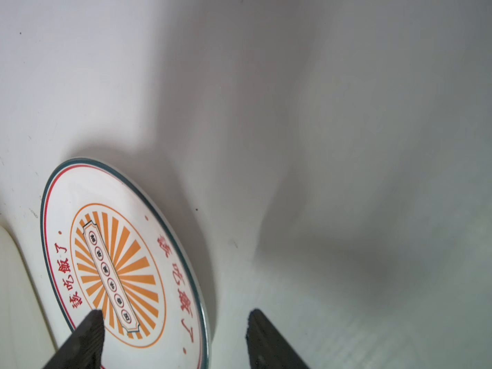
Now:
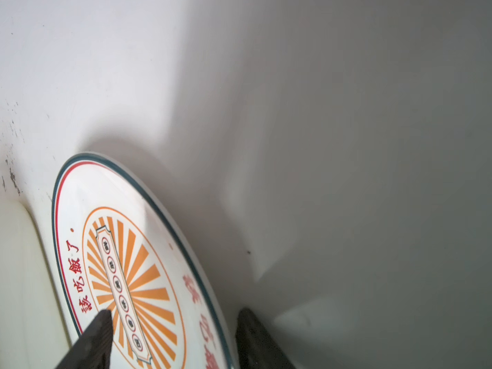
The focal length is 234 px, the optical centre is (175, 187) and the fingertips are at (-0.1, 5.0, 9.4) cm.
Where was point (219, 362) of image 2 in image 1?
[189, 295]
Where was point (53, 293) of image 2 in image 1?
[37, 303]
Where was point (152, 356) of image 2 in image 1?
[140, 323]
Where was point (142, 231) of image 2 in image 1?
[123, 215]
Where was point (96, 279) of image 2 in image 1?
[85, 272]
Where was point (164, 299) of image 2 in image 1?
[145, 266]
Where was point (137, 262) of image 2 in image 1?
[121, 243]
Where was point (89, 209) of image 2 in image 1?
[76, 209]
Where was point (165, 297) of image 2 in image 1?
[145, 264]
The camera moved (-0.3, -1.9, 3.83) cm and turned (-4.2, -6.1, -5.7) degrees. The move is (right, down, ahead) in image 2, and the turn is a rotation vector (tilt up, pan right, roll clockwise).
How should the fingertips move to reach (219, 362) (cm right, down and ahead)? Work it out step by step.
In image 1: (189, 295)
Lens distortion: small
Without the rotation = (189, 295) rotated by (4.2, 6.1, 5.7) degrees = (204, 278)
Shift in y = 278 − 362 = -84 px
Pixels from centre = 278 − 187 = 91 px
Depth = (focal length × move down − pixels from centre × move ahead) ÷ shift = (234 × (-1.9) − 91 × 3.83) ÷ (-84) = (-444.6 − 348.53) ÷ (-84) = -793.13 ÷ (-84) = 9.4 cm
Right of the camera ≈ 1.8 cm
Down from the camera ≈ 6.6 cm
From the fingertips = (right, down, depth) − fingertips = (1.8, 6.6, 9.4) − (-0.1, 5.0, 9.4) = (1.9, 1.6, 0.0) cm
Would the fingertips close on that exact spot? maybe
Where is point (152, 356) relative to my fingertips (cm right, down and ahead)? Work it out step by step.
In image 1: (140, 323)
Lens distortion: small
Without the rotation = (140, 323) rotated by (4.2, 6.1, 5.7) degrees = (154, 297)
Shift in y = 297 − 356 = -59 px
Pixels from centre = 297 − 187 = 110 px
Depth = (focal length × move down − pixels from centre × move ahead) ÷ shift = (234 × (-1.9) − 110 × 3.83) ÷ (-59) = (-444.6 − 421.3) ÷ (-59) = -865.9 ÷ (-59) = 14.7 cm
Right of the camera ≈ -1.4 cm
Down from the camera ≈ 10.0 cm
From the fingertips = (right, down, depth) − fingertips = (-1.4, 10.0, 14.7) − (-0.1, 5.0, 9.4) = (-1.3, 5.0, 5.3) cm
Would the fingertips close on that exact spot? no
